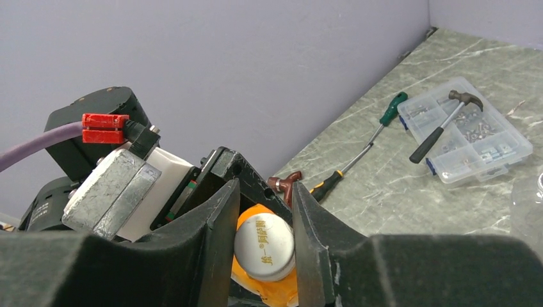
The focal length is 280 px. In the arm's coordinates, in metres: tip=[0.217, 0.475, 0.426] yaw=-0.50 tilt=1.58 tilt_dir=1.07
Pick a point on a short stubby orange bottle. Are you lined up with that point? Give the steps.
Short stubby orange bottle: pixel (264, 262)
Where the gripper would land if lowered straight down: below the image
Gap right in the image: about -0.003 m
Gap up in the image: about -0.038 m, ignoring height (the point only appears above the landing spot because of the viewpoint)
Image right, in the arm's axes = (cos(yaw), sin(yaw)) = (cos(-0.50), sin(-0.50)) = (0.878, -0.479)
Image up, in the arm's axes = (-sin(yaw), cos(yaw)) = (0.479, 0.878)
Move = gap right * image right + gap up * image up = -0.003 * (0.878, -0.479) + (-0.038) * (0.479, 0.878) = (-0.021, -0.032) m
Target = tip + move = (0.217, 0.475) + (-0.021, -0.032) = (0.196, 0.443) m
Distance to move = sqrt((-0.021)^2 + (-0.032)^2) = 0.038 m
Lined up (within 0.02 m)? 0.038 >= 0.02, so no
